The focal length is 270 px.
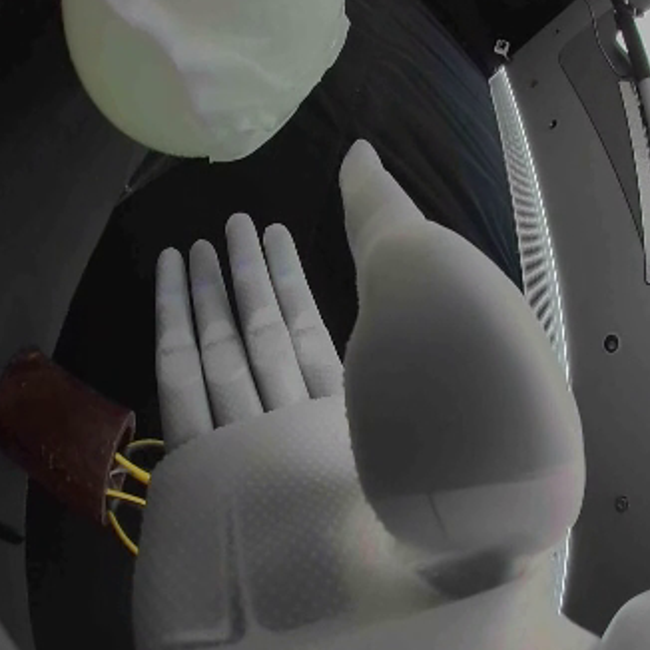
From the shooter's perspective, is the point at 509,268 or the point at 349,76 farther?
the point at 509,268

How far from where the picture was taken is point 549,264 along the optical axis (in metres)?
1.187

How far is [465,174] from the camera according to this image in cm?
117.0

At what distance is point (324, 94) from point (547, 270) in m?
1.422

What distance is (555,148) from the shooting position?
119.3 cm

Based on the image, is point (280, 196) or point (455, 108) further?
point (455, 108)

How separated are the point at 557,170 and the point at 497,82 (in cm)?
114.3

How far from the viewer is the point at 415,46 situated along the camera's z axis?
1.188 m

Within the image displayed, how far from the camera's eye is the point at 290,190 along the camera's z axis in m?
0.670

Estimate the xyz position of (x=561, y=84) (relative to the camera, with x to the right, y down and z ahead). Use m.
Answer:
(1.735, -1.395, 1.134)

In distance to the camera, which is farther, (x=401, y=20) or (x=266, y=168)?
(x=401, y=20)

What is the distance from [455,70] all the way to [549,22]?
50.72 inches

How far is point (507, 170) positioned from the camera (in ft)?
4.990

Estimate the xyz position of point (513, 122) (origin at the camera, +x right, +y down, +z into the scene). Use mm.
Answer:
(1470, -1256, 1512)

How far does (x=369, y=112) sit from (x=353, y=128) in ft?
0.450

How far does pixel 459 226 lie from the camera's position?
1.054m

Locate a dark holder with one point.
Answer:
[62,433]

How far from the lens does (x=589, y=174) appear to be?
38.17 inches
